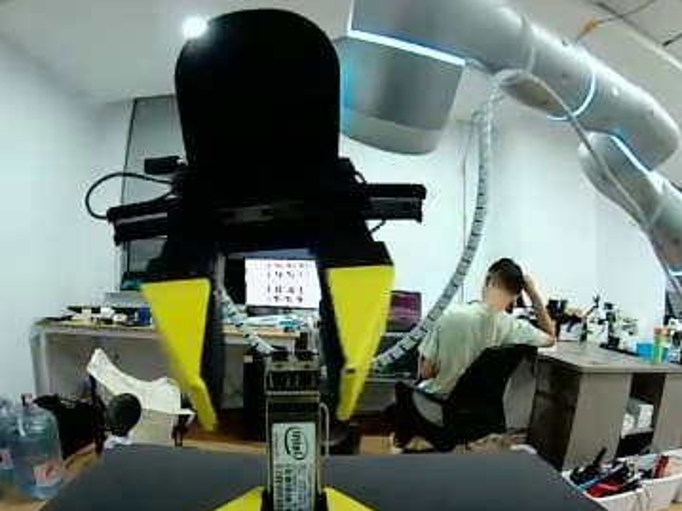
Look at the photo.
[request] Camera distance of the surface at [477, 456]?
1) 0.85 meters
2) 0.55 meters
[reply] 2) 0.55 meters
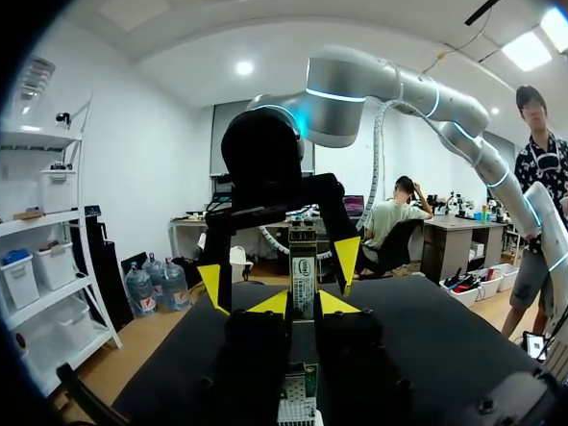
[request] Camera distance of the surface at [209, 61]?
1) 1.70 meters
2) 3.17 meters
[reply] 1) 1.70 meters
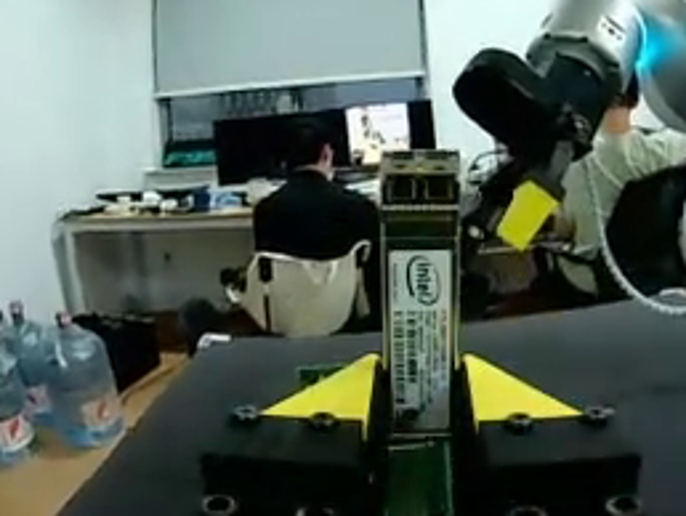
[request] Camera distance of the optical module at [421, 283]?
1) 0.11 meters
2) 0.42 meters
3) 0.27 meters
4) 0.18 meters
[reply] 1) 0.11 meters
